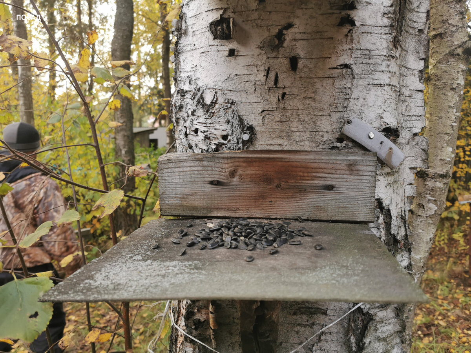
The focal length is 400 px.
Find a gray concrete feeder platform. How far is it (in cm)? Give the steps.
Location: (241, 278)
Opposite edges: (44, 295), (402, 270)
Apparent size = sqrt((402 - 44)^2 + (295 - 270)^2) = 359 px
Real size ≈ 25.4 cm
Depth = focal length * real size / apparent size = 400 * 25.4 / 359 = 28.3 cm
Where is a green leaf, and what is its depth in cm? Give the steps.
Location: (36, 235)
Opposite edges: (19, 247), (52, 222)
Apparent size = sqrt((52 - 19)^2 + (247 - 222)^2) = 41 px
Real size ≈ 3.8 cm
Depth = focal length * real size / apparent size = 400 * 3.8 / 41 = 37.1 cm
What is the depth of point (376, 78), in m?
0.392
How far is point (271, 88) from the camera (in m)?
0.392
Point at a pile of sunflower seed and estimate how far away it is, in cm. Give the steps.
Location: (243, 235)
Opposite edges: (171, 240), (311, 234)
Apparent size = sqrt((311 - 171)^2 + (240 - 234)^2) = 140 px
Real size ≈ 12.0 cm
Depth = focal length * real size / apparent size = 400 * 12.0 / 140 = 34.3 cm
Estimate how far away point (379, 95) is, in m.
0.394
